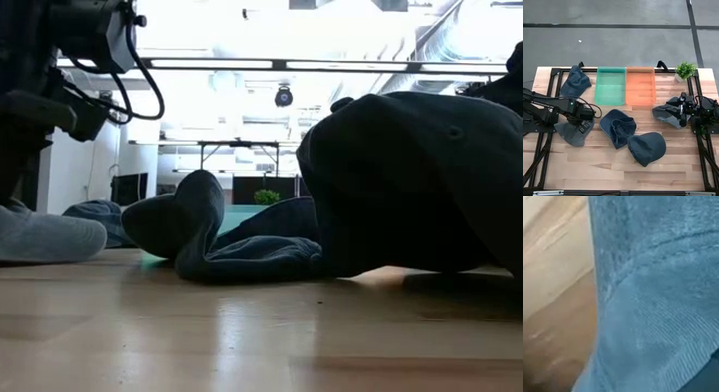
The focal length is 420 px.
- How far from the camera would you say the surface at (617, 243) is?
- 0.130 meters
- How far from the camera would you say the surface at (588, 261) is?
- 0.179 meters
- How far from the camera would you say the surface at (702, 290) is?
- 0.107 meters
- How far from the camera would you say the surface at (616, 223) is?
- 0.129 meters
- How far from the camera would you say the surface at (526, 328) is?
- 0.206 meters
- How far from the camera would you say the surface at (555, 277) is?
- 0.188 meters
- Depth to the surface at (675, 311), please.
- 0.114 meters
